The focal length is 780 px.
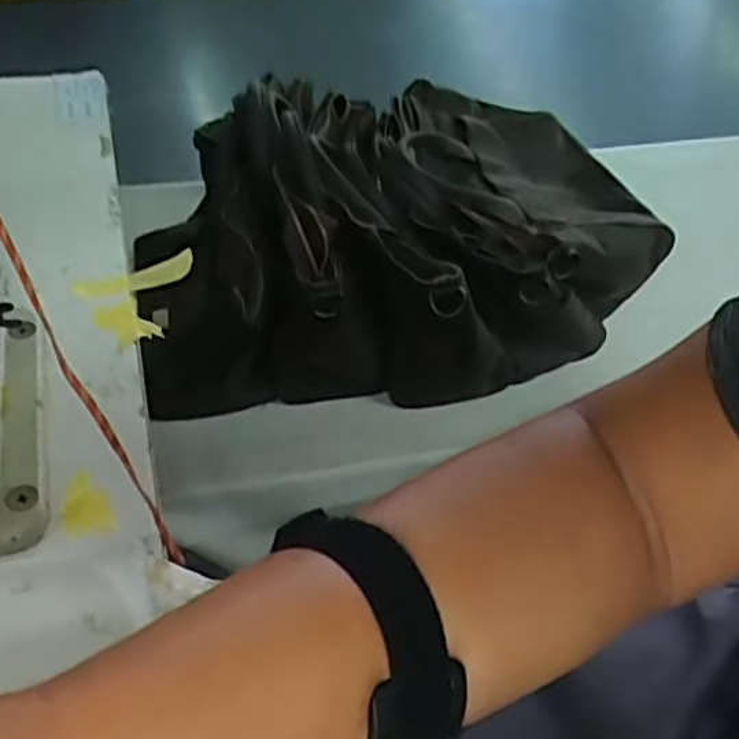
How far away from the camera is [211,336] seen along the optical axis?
67.3 cm

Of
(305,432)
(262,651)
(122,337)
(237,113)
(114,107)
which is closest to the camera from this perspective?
(262,651)

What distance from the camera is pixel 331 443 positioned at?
0.705 meters

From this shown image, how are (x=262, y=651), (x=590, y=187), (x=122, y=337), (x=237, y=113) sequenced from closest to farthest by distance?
(x=262, y=651)
(x=122, y=337)
(x=237, y=113)
(x=590, y=187)

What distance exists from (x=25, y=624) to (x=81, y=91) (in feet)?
1.598

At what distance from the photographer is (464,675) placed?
240mm

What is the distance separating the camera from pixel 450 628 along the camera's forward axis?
239mm

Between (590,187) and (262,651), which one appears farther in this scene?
(590,187)

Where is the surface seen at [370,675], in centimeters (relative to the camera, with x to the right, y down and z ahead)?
(0.0, 8.6, 21.9)

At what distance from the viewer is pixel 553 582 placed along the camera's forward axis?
0.837 ft

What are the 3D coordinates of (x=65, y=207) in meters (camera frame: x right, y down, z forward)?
(-0.224, -0.119, 0.576)

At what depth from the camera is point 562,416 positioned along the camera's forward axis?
1.025ft

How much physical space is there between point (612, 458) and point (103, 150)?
1.595 feet

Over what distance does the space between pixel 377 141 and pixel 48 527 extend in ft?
1.506

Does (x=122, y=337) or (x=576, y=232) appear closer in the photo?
(x=122, y=337)

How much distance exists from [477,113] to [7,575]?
25.01 inches

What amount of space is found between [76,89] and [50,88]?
2.1 centimetres

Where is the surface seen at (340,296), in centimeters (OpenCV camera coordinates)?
(-2.2, -5.5, 58.8)

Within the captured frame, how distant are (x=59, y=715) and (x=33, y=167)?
52.9 centimetres

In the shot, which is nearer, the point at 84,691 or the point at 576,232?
the point at 84,691

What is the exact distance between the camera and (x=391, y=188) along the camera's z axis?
0.649 m

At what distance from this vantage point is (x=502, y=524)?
0.267 m

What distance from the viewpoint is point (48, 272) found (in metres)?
0.511
